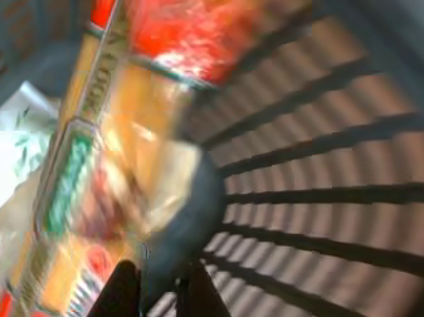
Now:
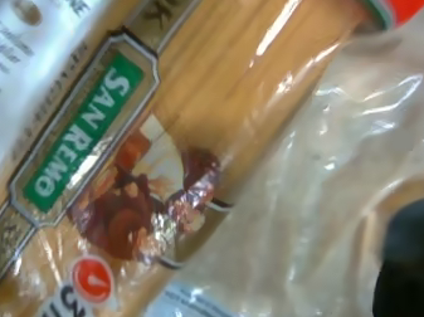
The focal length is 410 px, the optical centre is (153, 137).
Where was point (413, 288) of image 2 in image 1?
on the gripper
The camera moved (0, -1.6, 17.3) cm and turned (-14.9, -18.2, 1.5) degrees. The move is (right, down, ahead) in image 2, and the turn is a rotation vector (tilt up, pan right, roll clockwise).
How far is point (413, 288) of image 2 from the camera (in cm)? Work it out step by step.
In image 1: it moves with the camera, so can't triangulate
Estimated depth ≈ 7.7 cm
